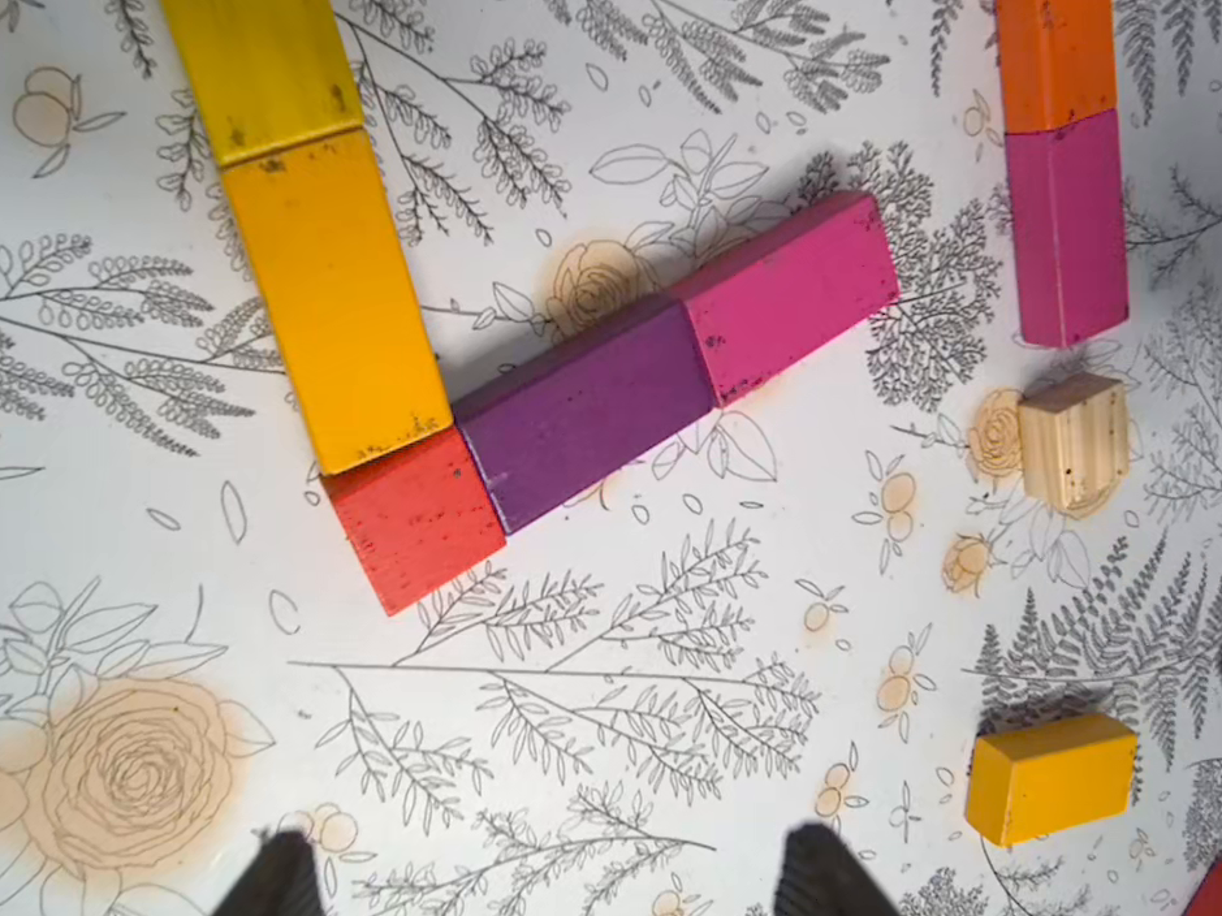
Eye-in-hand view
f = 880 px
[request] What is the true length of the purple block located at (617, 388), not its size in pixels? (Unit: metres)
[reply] 0.06
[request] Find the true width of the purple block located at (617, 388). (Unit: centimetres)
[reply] 3
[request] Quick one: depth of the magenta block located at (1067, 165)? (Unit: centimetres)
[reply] 25
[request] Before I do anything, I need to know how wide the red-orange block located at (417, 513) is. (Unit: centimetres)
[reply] 3
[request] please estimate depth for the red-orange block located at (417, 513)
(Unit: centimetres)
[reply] 19
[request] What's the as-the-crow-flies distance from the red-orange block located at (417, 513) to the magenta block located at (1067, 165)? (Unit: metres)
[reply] 0.20
